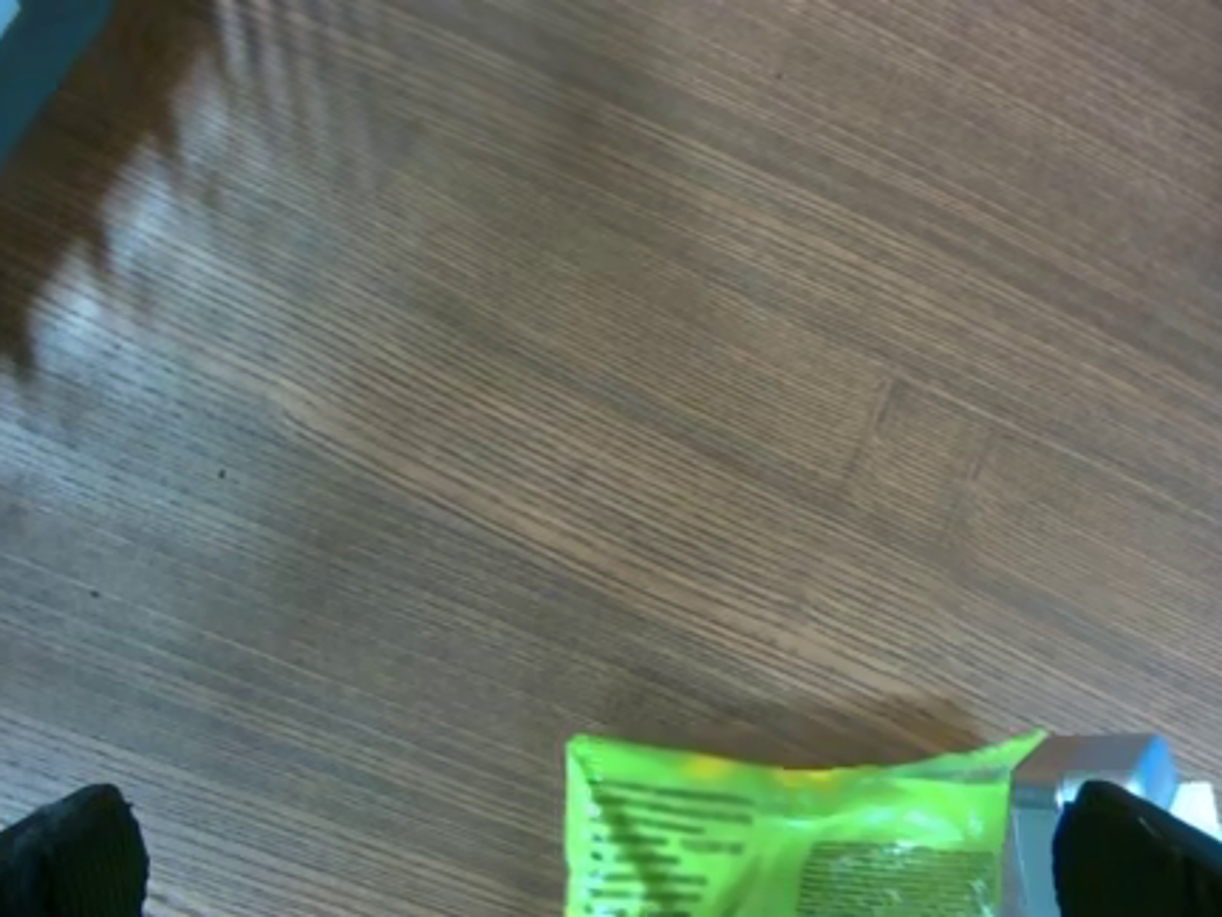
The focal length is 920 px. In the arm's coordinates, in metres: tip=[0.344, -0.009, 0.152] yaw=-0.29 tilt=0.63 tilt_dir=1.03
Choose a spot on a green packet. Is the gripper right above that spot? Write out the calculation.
Green packet: pixel (719, 844)
Spot straight below the gripper: (500, 719)
Error right in the image ~ 0.061 m
Error up in the image ~ -0.033 m
Image right, in the arm's axes = (cos(yaw), sin(yaw)) = (cos(-0.29), sin(-0.29)) = (0.958, -0.286)
Image up, in the arm's axes = (-sin(yaw), cos(yaw)) = (0.286, 0.958)
Move = error right * image right + error up * image up = 0.061 * (0.958, -0.286) + (-0.033) * (0.286, 0.958) = (0.049, -0.049) m
Goal = tip + move = (0.344, -0.009) + (0.049, -0.049) = (0.393, -0.058) m
Distance to move = sqrt(0.049**2 + (-0.049)**2) = 0.069 m
Lined up (within 0.02 m)? 0.069 >= 0.02, so no
